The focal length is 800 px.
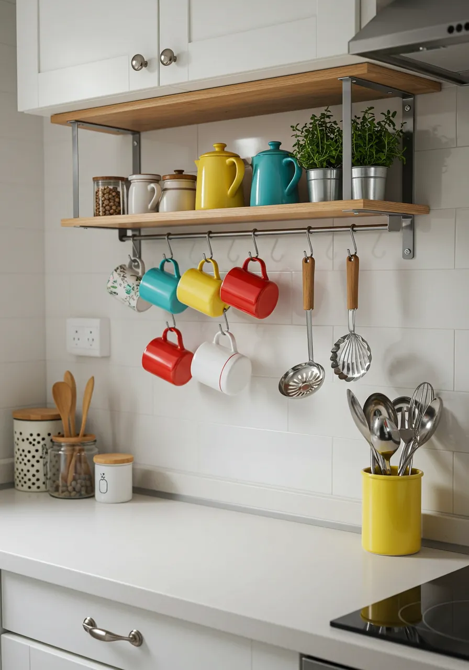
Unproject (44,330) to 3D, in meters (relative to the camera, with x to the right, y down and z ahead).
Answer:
(-0.58, -0.02, 2.45)

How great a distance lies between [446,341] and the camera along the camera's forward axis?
65.8 inches

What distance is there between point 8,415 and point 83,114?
36.2 inches

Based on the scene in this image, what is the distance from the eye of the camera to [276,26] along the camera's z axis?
1522mm

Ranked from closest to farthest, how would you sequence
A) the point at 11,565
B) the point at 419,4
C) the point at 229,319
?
the point at 419,4 → the point at 11,565 → the point at 229,319

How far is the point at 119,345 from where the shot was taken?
2.27 m

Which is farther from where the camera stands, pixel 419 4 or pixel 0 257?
pixel 0 257

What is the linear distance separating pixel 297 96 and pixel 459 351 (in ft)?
2.09

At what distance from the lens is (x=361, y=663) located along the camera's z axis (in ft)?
3.93

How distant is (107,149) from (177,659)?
1.39 metres

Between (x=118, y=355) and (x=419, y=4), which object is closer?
(x=419, y=4)

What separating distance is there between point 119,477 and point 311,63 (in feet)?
3.73

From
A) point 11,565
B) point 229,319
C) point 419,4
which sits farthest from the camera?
point 229,319

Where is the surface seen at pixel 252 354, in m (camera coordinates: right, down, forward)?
(0.04, 0.05, 1.99)

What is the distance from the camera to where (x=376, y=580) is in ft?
4.84

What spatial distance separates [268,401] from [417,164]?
0.66 metres

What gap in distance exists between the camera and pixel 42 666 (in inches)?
64.4

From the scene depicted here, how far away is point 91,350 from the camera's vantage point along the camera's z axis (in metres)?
2.31

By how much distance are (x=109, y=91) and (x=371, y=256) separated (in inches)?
27.1

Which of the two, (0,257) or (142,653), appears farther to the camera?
(0,257)

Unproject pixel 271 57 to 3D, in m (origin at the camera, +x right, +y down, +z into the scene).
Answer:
(0.07, -0.53, 1.53)

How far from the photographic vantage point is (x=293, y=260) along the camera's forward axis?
1.90 metres

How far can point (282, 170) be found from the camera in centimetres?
173
